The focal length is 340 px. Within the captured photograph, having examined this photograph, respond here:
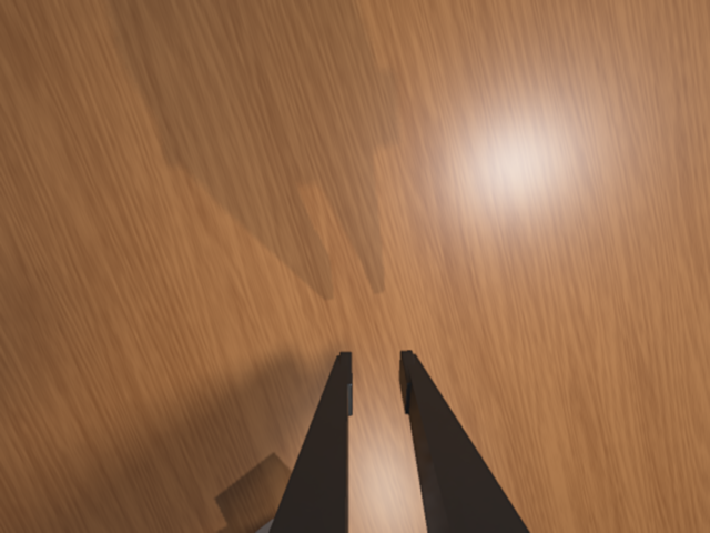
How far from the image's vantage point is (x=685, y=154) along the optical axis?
20.9cm

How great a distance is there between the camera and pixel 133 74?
0.576ft

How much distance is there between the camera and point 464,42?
0.19m

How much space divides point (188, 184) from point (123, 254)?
5.2 cm

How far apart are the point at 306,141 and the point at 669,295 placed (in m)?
0.25

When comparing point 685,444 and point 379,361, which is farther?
point 685,444

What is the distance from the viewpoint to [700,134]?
0.683 ft

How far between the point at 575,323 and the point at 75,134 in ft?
1.01

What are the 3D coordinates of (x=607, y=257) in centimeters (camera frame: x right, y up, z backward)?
(15.8, 0.6, -21.3)

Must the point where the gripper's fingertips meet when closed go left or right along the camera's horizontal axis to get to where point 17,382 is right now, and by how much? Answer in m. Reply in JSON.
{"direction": "left", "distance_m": 0.199}

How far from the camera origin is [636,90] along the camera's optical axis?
7.91 inches

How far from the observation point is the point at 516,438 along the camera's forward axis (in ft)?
0.73

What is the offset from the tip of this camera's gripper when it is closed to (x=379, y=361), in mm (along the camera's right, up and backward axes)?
(5, -9, -40)

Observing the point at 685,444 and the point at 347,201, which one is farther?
the point at 685,444

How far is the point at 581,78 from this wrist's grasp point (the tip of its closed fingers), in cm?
20.1

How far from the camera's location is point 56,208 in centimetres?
18.0

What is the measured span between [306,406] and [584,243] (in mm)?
198

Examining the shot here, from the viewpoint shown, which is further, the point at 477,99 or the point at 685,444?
the point at 685,444

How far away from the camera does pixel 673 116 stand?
205mm

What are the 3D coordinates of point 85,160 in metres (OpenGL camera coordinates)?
(-0.141, 0.056, -0.179)

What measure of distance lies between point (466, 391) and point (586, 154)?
161 millimetres

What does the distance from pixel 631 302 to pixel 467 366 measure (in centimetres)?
11.4

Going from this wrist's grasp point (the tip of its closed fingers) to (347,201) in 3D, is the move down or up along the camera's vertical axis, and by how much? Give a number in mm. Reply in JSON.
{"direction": "up", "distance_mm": 86}

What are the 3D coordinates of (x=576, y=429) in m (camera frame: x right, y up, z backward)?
(0.148, -0.109, -0.227)

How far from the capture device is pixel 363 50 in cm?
18.4
